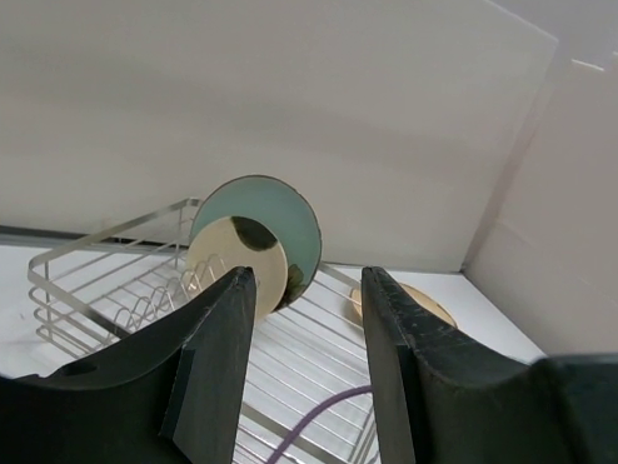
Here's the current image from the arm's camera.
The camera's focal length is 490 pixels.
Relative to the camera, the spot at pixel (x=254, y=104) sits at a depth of 0.766 m.
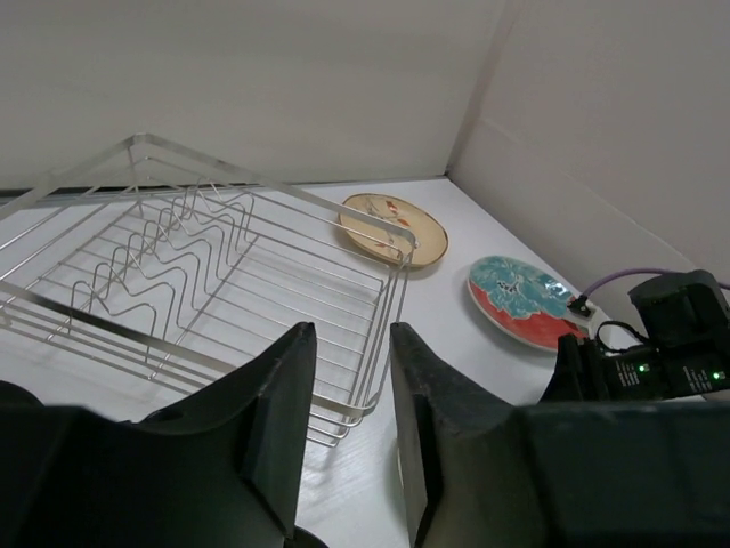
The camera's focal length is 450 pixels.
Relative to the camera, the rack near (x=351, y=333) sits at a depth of 0.580 m.
